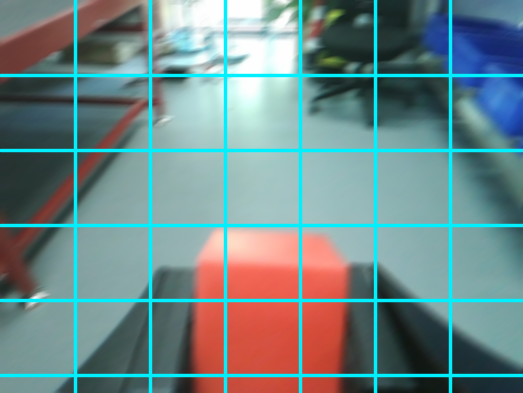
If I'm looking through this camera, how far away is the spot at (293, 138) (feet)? roughly 7.6 ft
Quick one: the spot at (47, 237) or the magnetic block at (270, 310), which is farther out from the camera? the spot at (47, 237)
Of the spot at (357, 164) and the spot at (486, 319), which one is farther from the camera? the spot at (357, 164)
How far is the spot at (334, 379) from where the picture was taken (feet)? roughly 0.2 ft
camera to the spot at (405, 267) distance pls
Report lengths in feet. roughly 4.5 ft
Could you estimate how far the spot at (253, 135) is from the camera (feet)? roughly 7.7 ft
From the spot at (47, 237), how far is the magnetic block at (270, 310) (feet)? roughly 5.9 ft
